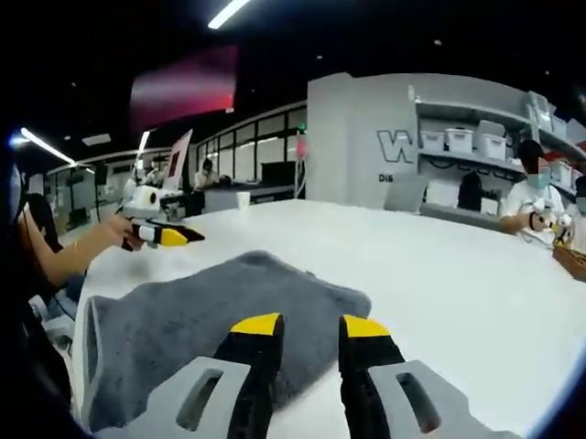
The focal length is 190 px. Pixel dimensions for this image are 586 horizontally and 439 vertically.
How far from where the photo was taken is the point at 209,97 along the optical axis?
54.3 cm

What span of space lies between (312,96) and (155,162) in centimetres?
560.3

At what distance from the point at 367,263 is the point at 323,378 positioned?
263 mm

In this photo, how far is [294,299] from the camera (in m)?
0.23

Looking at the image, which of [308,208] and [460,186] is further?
[460,186]

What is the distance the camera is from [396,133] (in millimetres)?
2175

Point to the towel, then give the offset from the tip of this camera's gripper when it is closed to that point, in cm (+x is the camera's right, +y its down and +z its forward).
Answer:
[211,312], offset (-11.9, 4.1, 6.2)

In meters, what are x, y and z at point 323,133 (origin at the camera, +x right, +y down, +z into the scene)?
(0.277, -1.392, 2.592)

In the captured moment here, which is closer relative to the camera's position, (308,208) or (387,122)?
(308,208)

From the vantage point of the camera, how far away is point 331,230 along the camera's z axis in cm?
58.5

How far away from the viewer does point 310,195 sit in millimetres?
2946

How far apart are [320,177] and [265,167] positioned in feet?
5.64

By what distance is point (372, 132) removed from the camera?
93.20 inches

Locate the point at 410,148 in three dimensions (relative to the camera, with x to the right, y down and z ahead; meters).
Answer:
(1.395, -1.060, 2.125)

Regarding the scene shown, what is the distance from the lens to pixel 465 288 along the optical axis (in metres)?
0.24

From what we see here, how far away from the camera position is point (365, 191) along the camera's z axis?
2.63 meters

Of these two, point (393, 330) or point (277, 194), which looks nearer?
point (393, 330)

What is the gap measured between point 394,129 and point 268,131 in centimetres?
296.2
